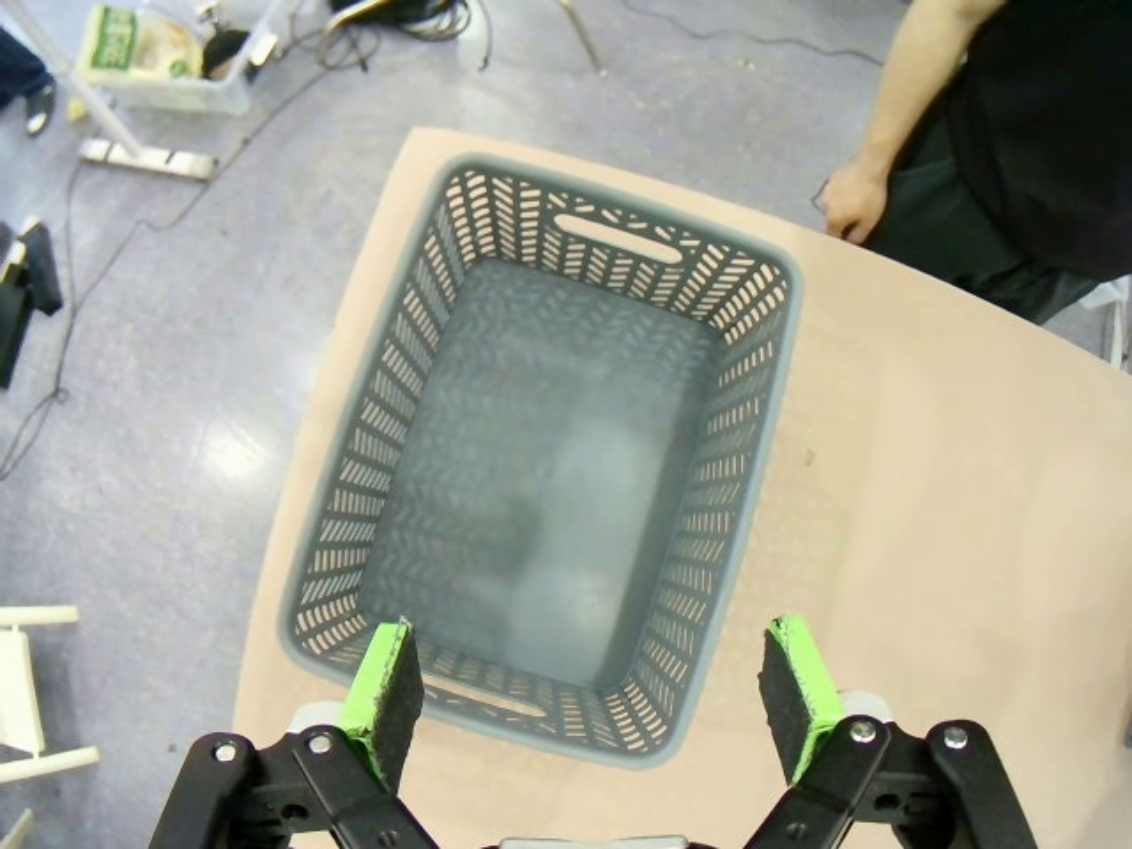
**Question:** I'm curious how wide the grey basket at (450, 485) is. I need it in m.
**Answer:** For the grey basket at (450, 485), the width is 0.226 meters.

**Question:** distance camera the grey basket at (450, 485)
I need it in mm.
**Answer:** The grey basket at (450, 485) appears at a camera distance of 445 millimeters.

